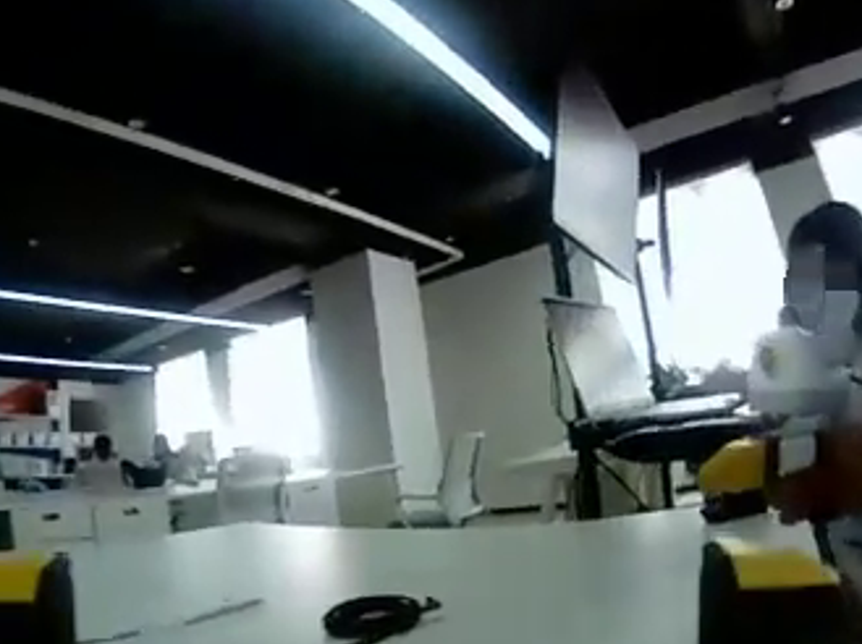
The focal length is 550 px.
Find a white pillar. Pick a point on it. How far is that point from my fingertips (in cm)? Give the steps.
Where the fingertips would meet: at (364, 514), depth ~ 12.4 cm
White pillar: at (368, 297), depth ~ 476.8 cm
Ahead = object depth - fingertip depth = 476.8 - 12.4 = 464.4 cm
Right of the fingertips ~ -5.9 cm
Down from the fingertips ~ -8.5 cm
Straight-line distance = sqrt(ahead**2 + right**2 + down**2) = sqrt(464.4**2 + (-5.9)**2 + (-8.5)**2) = 464.5 cm
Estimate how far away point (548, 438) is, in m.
4.98
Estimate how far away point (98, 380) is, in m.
6.57
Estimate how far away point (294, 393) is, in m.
6.16
